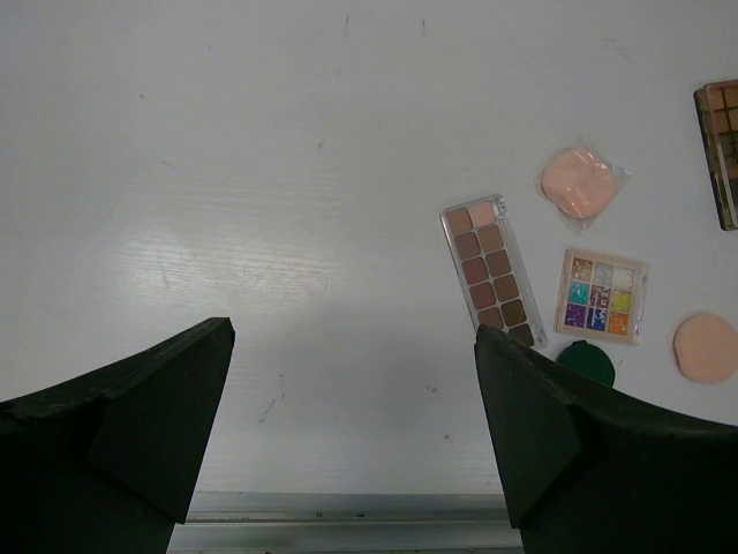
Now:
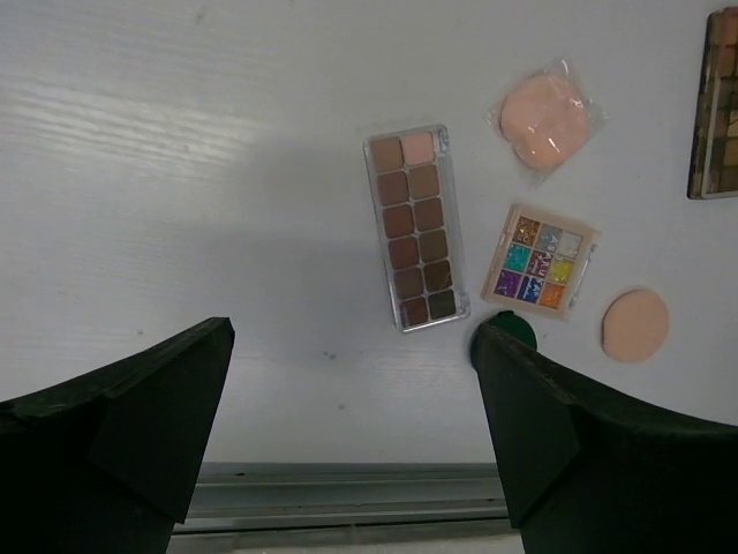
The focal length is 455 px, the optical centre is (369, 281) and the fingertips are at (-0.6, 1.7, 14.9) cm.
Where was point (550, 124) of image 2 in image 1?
[583, 184]
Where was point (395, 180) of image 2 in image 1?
[467, 239]
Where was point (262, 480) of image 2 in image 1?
[380, 519]
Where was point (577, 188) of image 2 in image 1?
[618, 231]
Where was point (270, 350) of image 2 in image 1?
[378, 398]
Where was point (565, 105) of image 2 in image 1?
[592, 169]
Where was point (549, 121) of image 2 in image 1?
[581, 182]
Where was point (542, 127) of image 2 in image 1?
[577, 187]
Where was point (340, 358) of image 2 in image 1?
[441, 391]
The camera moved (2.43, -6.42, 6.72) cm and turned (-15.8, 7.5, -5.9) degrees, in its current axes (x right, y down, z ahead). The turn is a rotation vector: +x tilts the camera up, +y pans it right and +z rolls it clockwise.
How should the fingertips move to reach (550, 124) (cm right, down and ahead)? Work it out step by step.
Same point in image 1: (583, 184)
Lens distortion: small
Corrected for the turn = (583, 184) rotated by (15.8, -7.5, 5.9) degrees = (546, 72)
Disparity in y = 72 - 124 = -52 px
Pixels from centre = 72 - 281 = -209 px
Depth = (focal length × move down - pixels from centre × move ahead) / disparity = (455 × (-6.42) - (-209) × 6.72) / (-52) = (-2921.1 - (-1404.48)) / (-52) = -1516.62 / (-52) = 29.2 cm
Right of the camera ≈ 11.8 cm
Down from the camera ≈ -10.2 cm
Offset = (right, down, depth) - fingertips = (11.8, -10.2, 29.2) - (-0.6, 1.7, 14.9) = (12.4, -11.9, 14.3) cm
Is that point where the fingertips would close? no
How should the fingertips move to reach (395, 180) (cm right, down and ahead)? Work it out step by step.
Same point in image 1: (467, 239)
Lens distortion: small
Corrected for the turn = (467, 239) rotated by (15.8, -7.5, 5.9) degrees = (421, 116)
Disparity in y = 116 - 180 = -64 px
Pixels from centre = 116 - 281 = -165 px
Depth = (focal length × move down - pixels from centre × move ahead) / disparity = (455 × (-6.42) - (-165) × 6.72) / (-64) = (-2921.1 - (-1108.8)) / (-64) = -1812.3 / (-64) = 28.3 cm
Right of the camera = (x - centre x) × depth / focal length = (395 - 369) × 28.3 / 455 = 1.6 cm
Down from the camera = (y - centre y) × depth / focal length = (180 - 281) × 28.3 / 455 = -6.3 cm
Offset = (right, down, depth) - fingertips = (1.6, -6.3, 28.3) - (-0.6, 1.7, 14.9) = (2.2, -8.0, 13.4) cm
Is that point where the fingertips would close? no
